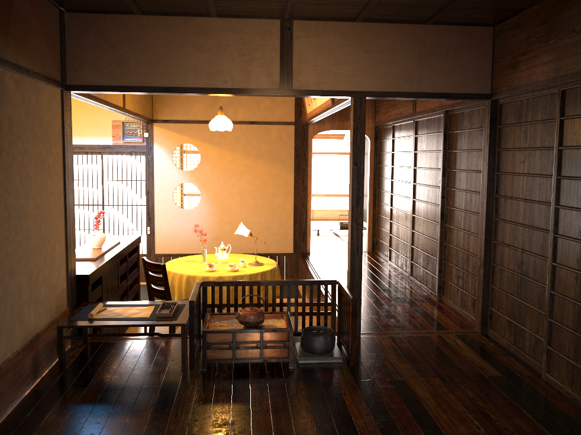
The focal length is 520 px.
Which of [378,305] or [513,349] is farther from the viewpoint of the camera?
[378,305]

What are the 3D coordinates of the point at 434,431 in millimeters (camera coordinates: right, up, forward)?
(800, -1187, 2941)

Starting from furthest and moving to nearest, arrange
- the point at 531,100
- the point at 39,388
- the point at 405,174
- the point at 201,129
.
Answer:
the point at 201,129 → the point at 405,174 → the point at 531,100 → the point at 39,388

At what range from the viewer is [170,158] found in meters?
7.96

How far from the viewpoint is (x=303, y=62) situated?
4.17 m

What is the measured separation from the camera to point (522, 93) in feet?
12.9

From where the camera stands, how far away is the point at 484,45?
4282 millimetres

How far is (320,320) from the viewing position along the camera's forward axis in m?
6.04

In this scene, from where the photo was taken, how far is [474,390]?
11.3ft

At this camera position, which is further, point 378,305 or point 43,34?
point 378,305

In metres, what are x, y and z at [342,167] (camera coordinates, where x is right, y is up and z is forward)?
(1.66, 1.60, 16.78)

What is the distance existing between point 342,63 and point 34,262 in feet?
8.90

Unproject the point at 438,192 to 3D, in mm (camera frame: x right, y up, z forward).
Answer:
(1579, 269, 5584)

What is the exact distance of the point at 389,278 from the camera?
661 centimetres

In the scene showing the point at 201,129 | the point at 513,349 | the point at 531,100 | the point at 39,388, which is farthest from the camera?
the point at 201,129

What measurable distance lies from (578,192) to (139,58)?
325 centimetres

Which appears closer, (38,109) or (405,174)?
(38,109)

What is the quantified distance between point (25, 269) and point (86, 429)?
109 centimetres

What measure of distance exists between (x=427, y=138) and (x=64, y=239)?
3.93 metres

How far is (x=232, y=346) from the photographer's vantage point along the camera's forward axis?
370 centimetres

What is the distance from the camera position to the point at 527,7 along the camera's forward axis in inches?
148

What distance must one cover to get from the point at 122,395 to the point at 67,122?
6.92 feet

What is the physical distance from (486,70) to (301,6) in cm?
166
